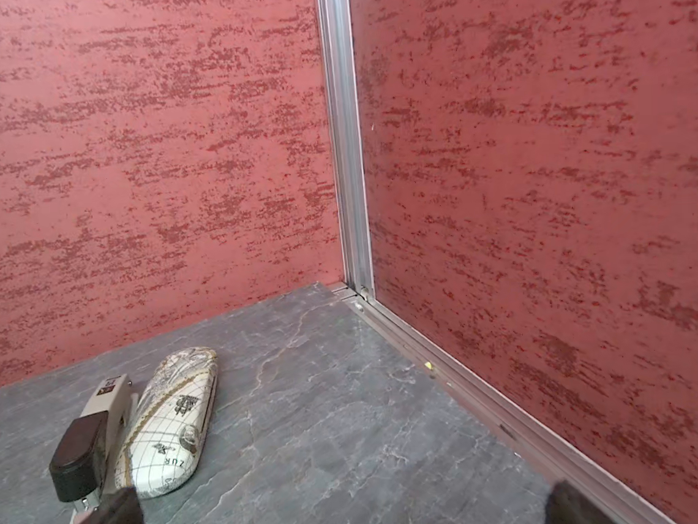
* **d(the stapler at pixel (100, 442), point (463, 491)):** 25.8cm
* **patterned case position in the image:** (174, 421)
